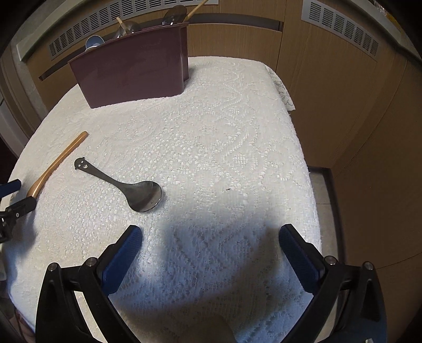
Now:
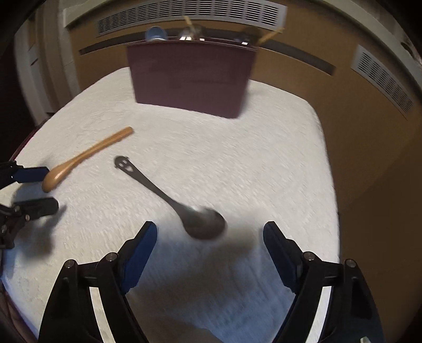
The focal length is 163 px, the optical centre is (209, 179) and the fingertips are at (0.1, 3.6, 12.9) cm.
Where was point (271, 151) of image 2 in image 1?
[214, 114]
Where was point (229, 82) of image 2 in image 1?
[164, 64]
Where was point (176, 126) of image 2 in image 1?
[123, 117]
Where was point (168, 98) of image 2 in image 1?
[115, 96]
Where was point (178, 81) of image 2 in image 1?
[121, 78]
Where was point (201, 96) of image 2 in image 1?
[141, 84]
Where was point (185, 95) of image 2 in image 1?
[128, 88]
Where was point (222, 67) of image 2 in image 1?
[154, 53]
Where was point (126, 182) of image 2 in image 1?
[84, 179]
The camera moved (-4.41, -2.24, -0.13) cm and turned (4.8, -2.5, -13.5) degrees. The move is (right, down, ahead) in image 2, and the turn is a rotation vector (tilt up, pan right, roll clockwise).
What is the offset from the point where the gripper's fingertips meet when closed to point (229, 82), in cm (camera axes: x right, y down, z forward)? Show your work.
Match in image 1: (164, 64)
Lens distortion: too large to triangulate
Depth by eye ≈ 17.3 cm
Right of the camera ≈ 2.4 cm
Down from the camera ≈ -11.8 cm
Offset = (right, down, depth) - fingertips = (2.4, -11.8, 17.3) - (0.1, 3.6, 12.9) = (2.3, -15.4, 4.4) cm
Between the fingers? no
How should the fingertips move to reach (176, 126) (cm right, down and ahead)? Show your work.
Match in image 1: (123, 117)
Lens distortion: too large to triangulate
Depth by eye ≈ 19.7 cm
Right of the camera ≈ -4.2 cm
Down from the camera ≈ -6.7 cm
Offset = (right, down, depth) - fingertips = (-4.2, -6.7, 19.7) - (0.1, 3.6, 12.9) = (-4.3, -10.3, 6.8) cm
Between the fingers? no
